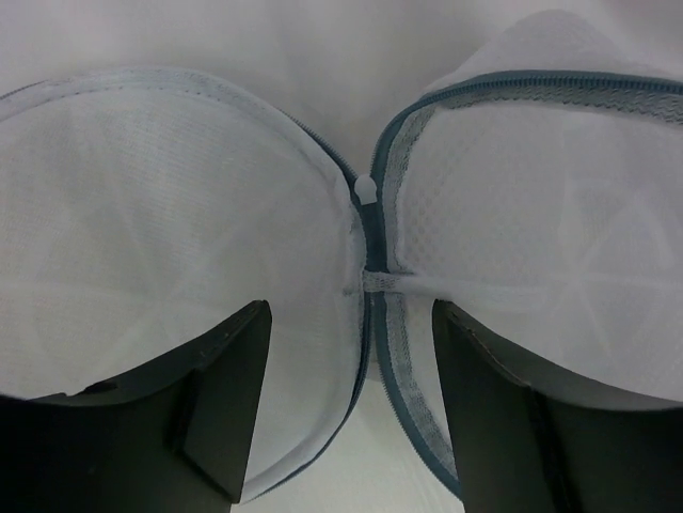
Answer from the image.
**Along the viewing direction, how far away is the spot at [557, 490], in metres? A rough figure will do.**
0.06

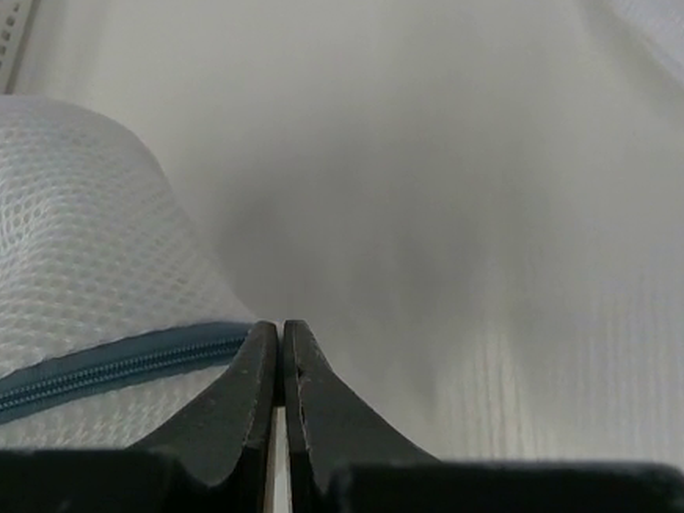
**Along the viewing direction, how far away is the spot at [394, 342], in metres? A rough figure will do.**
0.28

